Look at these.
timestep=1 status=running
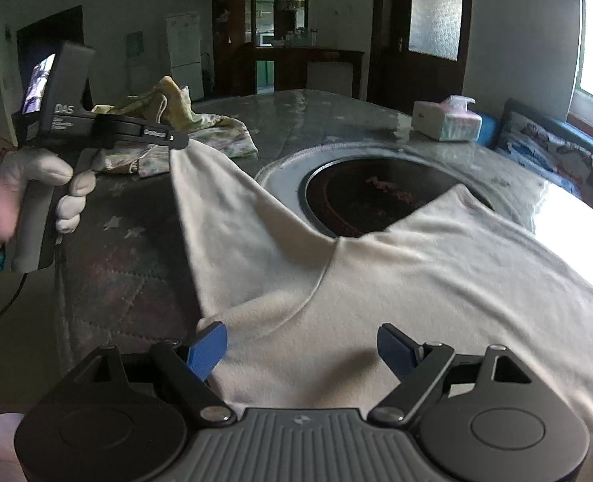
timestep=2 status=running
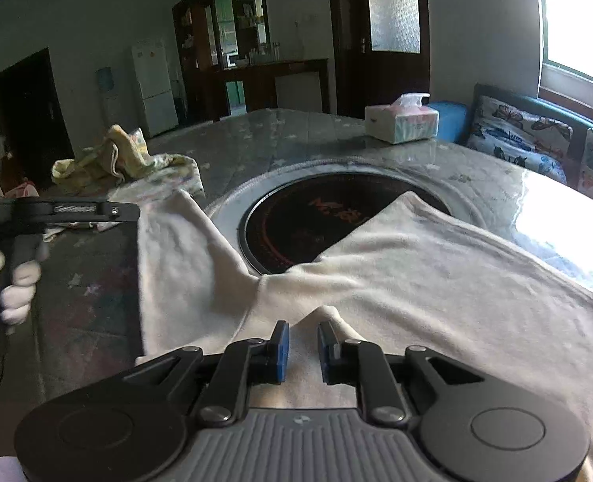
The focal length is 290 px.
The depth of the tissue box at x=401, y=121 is 45 cm.
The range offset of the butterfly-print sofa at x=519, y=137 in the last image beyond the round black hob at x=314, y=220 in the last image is 87 cm.
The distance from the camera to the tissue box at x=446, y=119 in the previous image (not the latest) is 44 cm.
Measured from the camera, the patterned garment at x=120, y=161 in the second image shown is 43 cm away.
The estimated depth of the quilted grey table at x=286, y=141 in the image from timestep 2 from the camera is 54 cm.
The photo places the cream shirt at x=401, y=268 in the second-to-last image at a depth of 21 cm.
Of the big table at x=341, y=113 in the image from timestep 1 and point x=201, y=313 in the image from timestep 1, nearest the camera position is point x=201, y=313 in the image from timestep 1.
